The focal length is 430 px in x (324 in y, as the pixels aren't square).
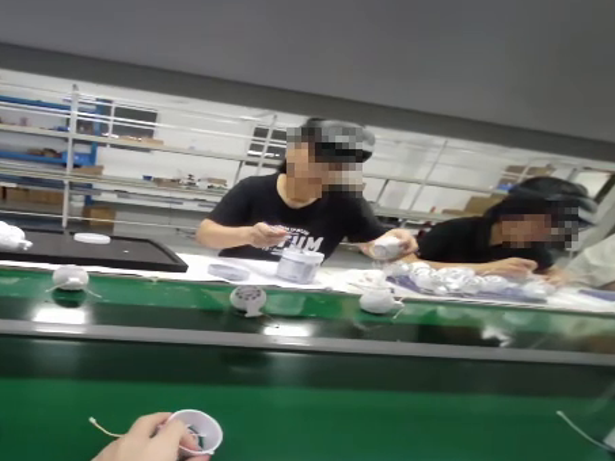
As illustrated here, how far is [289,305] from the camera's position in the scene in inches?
43.20

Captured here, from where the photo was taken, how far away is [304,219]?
4.470 feet

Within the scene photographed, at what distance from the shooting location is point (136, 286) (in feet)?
2.631

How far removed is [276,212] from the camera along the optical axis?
1.347 m

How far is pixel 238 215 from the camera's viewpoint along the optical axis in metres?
1.308

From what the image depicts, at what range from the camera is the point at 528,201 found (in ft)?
5.405

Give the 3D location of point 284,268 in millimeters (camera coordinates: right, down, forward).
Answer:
(-50, 121, 1106)

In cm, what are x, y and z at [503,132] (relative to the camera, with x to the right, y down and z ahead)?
(34.0, -22.3, 106.9)

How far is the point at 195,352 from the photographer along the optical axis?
112.8 cm

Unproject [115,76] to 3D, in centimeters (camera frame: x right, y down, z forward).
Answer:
(-31.7, -34.2, 75.4)

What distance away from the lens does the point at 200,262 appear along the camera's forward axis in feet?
3.400

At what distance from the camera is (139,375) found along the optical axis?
101.4 centimetres
